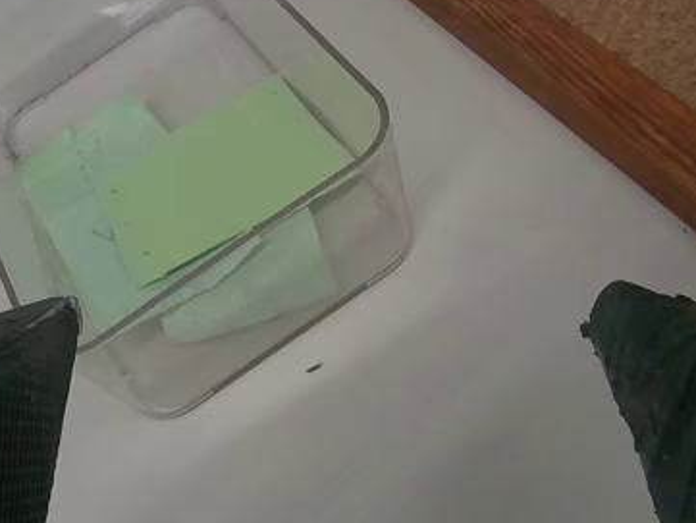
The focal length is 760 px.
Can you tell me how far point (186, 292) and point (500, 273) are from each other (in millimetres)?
82

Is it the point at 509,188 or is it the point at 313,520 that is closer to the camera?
the point at 313,520

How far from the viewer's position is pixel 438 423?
0.619 feet

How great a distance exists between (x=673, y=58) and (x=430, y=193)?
0.246ft

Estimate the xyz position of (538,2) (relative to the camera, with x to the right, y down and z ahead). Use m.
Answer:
(0.057, -0.078, 0.234)

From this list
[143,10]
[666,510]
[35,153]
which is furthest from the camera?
[143,10]

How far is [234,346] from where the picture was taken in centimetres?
20.6

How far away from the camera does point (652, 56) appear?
21.7 cm

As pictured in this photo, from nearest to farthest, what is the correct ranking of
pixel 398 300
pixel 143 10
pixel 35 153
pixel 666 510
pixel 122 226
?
pixel 666 510 → pixel 398 300 → pixel 122 226 → pixel 35 153 → pixel 143 10

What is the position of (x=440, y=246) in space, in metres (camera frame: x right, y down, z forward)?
(0.025, -0.004, 0.212)

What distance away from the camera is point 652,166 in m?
0.203

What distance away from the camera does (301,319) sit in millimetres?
211

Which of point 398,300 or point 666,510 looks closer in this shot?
point 666,510

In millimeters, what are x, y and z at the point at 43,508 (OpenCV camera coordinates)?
(-35, 28, 84)

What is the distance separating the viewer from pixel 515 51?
0.748ft

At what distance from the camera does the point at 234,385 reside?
0.674 ft

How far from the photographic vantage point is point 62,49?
0.916 feet

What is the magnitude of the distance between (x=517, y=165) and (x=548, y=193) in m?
0.013

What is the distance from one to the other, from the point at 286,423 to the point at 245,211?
0.065m

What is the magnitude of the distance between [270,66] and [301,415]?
12.2cm

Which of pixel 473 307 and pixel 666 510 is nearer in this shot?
pixel 666 510

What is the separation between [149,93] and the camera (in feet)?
0.863

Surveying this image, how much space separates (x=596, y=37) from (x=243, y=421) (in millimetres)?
147
